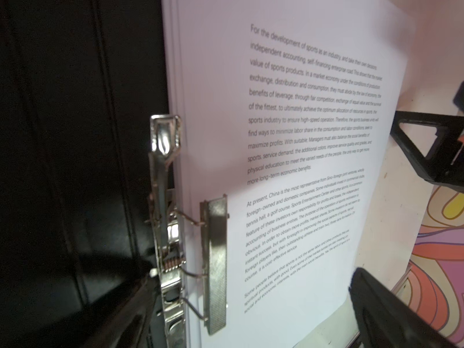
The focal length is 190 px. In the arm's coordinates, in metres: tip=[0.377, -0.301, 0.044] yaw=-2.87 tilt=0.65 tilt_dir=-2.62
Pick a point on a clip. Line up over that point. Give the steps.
Clip: pixel (213, 264)
Where the gripper would land: (228, 257)
Error right in the picture ≈ -0.009 m
Error up in the picture ≈ 0.000 m
Picture right, in the arm's axes = (cos(yaw), sin(yaw)) = (cos(-2.87), sin(-2.87)) = (-0.963, -0.268)
Picture up, in the arm's axes = (-sin(yaw), cos(yaw)) = (0.268, -0.963)
Move = error right * picture right + error up * picture up = -0.009 * (-0.963, -0.268) + 0.000 * (0.268, -0.963) = (0.009, 0.002) m
New position = tip + move = (0.377, -0.301) + (0.009, 0.002) = (0.386, -0.299) m
Distance to move = sqrt(0.009^2 + 0.002^2) = 0.009 m
Already lined up (within 0.02 m)? 0.009 < 0.02, so yes
